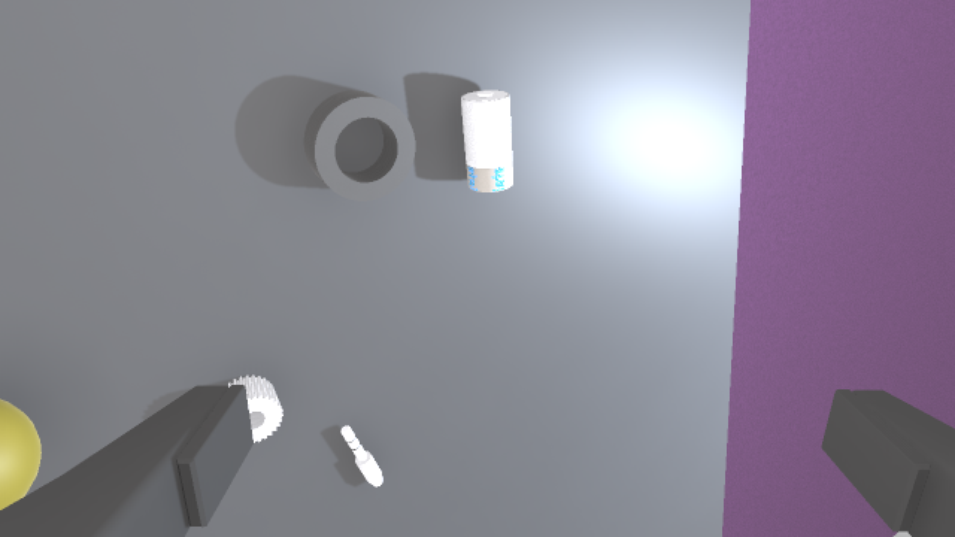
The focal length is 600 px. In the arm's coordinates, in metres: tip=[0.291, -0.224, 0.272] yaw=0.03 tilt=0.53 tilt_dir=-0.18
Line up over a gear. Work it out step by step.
Gear: pixel (263, 404)
Where the gripper would land: (251, 121)
Offset right in the picture ~ -0.020 m (as if seen from straight overhead; perspective puts the point's pixel right of the landing spot)
Offset up in the picture ~ -0.142 m
Picture right, in the arm's axes = (cos(yaw), sin(yaw)) = (cos(0.03), sin(0.03)) = (1.000, 0.030)
Picture up, in the arm's axes = (-sin(yaw), cos(yaw)) = (-0.030, 1.000)
Move = offset right * picture right + offset up * picture up = -0.020 * (1.000, 0.030) + (-0.142) * (-0.030, 1.000) = (-0.016, -0.143) m
New position = tip + move = (0.291, -0.224) + (-0.016, -0.143) = (0.275, -0.367) m
Length of the move = sqrt((-0.016)**2 + (-0.143)**2) = 0.144 m
Lined up before moving (within 0.02 m)? 0.144 >= 0.02, so no
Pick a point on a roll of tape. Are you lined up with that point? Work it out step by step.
Roll of tape: pixel (388, 158)
Where the gripper would land: (251, 121)
Offset right in the picture ~ 0.061 m
Offset up in the picture ~ -0.023 m
Picture right, in the arm's axes = (cos(yaw), sin(yaw)) = (cos(0.03), sin(0.03)) = (1.000, 0.030)
Picture up, in the arm's axes = (-sin(yaw), cos(yaw)) = (-0.030, 1.000)
Move = offset right * picture right + offset up * picture up = 0.061 * (1.000, 0.030) + (-0.023) * (-0.030, 1.000) = (0.062, -0.021) m
New position = tip + move = (0.291, -0.224) + (0.062, -0.021) = (0.353, -0.245) m
Length of the move = sqrt(0.062**2 + (-0.021)**2) = 0.065 m
Lined up (within 0.02 m)? 0.065 >= 0.02, so no
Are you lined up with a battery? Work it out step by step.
Battery: pixel (488, 140)
Where the gripper would land: (251, 121)
Offset right in the picture ~ 0.113 m
Offset up in the picture ~ -0.016 m
Picture right, in the arm's axes = (cos(yaw), sin(yaw)) = (cos(0.03), sin(0.03)) = (1.000, 0.030)
Picture up, in the arm's axes = (-sin(yaw), cos(yaw)) = (-0.030, 1.000)
Move = offset right * picture right + offset up * picture up = 0.113 * (1.000, 0.030) + (-0.016) * (-0.030, 1.000) = (0.113, -0.013) m
New position = tip + move = (0.291, -0.224) + (0.113, -0.013) = (0.404, -0.237) m
Length of the move = sqrt(0.113**2 + (-0.013)**2) = 0.114 m
Lined up (within 0.02 m)? 0.114 >= 0.02, so no
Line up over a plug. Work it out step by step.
Plug: pixel (363, 458)
Where the gripper would land: (251, 121)
Offset right in the picture ~ 0.034 m
Offset up in the picture ~ -0.216 m
Picture right, in the arm's axes = (cos(yaw), sin(yaw)) = (cos(0.03), sin(0.03)) = (1.000, 0.030)
Picture up, in the arm's axes = (-sin(yaw), cos(yaw)) = (-0.030, 1.000)
Move = offset right * picture right + offset up * picture up = 0.034 * (1.000, 0.030) + (-0.216) * (-0.030, 1.000) = (0.040, -0.215) m
New position = tip + move = (0.291, -0.224) + (0.040, -0.215) = (0.331, -0.439) m
Length of the move = sqrt(0.040**2 + (-0.215)**2) = 0.219 m
Lined up before moving (within 0.02 m)? 0.219 >= 0.02, so no
